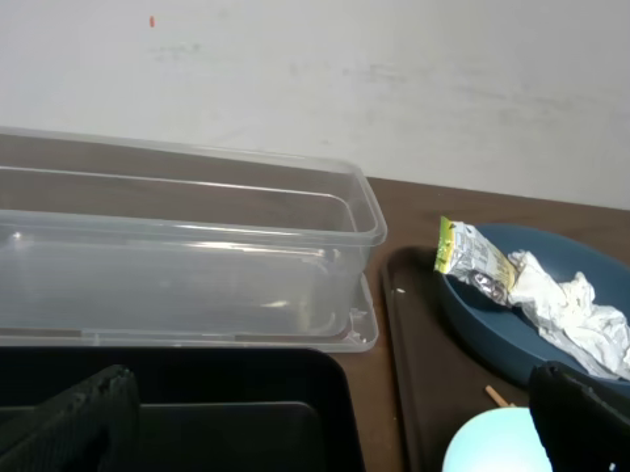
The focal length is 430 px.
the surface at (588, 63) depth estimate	535 millimeters
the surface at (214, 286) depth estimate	305 millimeters
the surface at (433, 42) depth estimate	529 millimeters
